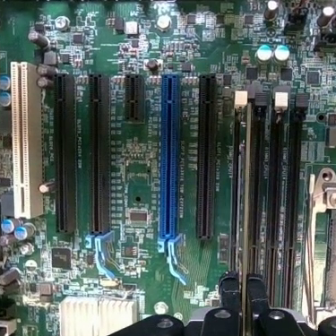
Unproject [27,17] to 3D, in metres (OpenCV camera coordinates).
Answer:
(-0.080, -0.086, 0.214)

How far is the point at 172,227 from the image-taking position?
198 mm

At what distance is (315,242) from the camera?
191 millimetres

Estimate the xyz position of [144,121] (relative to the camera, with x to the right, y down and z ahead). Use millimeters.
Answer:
(-13, -27, 206)

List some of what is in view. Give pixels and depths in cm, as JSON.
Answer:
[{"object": "ram", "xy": [245, 187], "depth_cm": 19.3}]

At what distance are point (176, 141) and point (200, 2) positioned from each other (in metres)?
0.078

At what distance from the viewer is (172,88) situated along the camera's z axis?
19.5 centimetres

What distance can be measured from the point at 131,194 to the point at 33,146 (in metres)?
0.061

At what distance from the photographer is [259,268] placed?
0.196 metres

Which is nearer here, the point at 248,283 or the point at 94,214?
the point at 248,283

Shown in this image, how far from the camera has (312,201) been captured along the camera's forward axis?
7.41 inches

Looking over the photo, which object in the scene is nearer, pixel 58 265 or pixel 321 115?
pixel 321 115

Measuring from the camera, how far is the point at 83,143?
0.697 ft

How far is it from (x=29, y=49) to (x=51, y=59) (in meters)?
0.015

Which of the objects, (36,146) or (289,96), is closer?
(289,96)

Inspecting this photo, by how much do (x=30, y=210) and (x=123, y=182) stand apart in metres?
0.053

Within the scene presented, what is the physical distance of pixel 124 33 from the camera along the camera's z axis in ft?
0.673

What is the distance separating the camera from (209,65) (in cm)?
19.8
